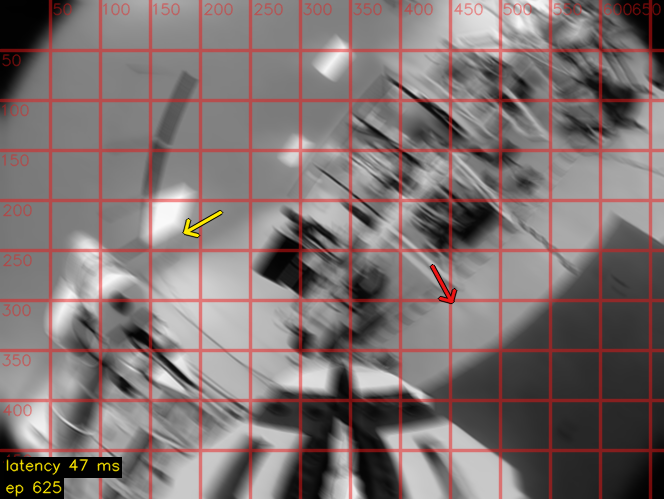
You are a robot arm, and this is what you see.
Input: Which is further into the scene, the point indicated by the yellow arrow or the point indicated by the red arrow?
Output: The point indicated by the yellow arrow
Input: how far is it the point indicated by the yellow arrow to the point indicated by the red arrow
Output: Around 3.31 m
